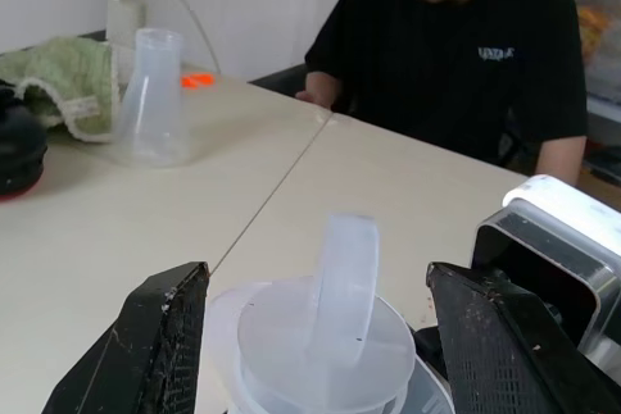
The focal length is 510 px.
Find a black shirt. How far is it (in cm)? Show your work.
Position in the image: (481, 72)
Edge pixels: (308, 65), (580, 50)
Size in pixels = sqrt((580 - 308)**2 + (65 - 50)**2) = 272 px
Actual size ~ 53.2 cm
Distance from the camera = focal length * actual size / size in pixels = 510 * 53.2 / 272 = 99.8 cm
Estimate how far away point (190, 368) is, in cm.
8.5
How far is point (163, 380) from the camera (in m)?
0.070
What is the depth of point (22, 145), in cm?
44.2
